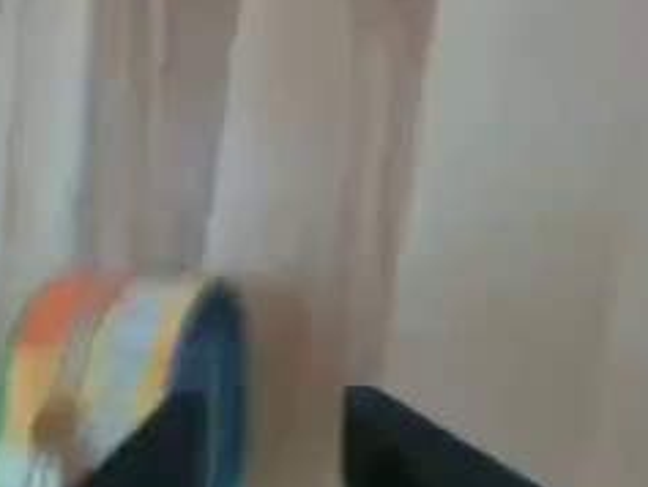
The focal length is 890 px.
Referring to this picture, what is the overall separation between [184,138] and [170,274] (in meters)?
0.032

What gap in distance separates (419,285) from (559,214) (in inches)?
1.25

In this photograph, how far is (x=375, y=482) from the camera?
3.63 inches

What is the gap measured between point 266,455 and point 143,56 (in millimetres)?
96

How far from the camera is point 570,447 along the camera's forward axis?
191 millimetres

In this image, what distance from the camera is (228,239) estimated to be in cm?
20.1

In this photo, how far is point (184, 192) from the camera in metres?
0.203

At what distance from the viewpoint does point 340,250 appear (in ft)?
0.651

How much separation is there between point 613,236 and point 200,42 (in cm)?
9.9

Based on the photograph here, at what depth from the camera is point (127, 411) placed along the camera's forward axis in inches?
5.05

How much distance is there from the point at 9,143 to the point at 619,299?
0.142m

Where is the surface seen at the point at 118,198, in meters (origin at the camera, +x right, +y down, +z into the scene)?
(-0.049, -0.011, 0.205)

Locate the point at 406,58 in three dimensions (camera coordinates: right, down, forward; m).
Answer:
(0.017, -0.040, 0.198)

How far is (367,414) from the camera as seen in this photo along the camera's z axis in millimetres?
100

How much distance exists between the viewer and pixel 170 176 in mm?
204

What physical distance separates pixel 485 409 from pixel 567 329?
2.3cm

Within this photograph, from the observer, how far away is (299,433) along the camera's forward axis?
198 millimetres

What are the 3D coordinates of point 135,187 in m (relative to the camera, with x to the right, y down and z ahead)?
(-0.045, -0.013, 0.205)
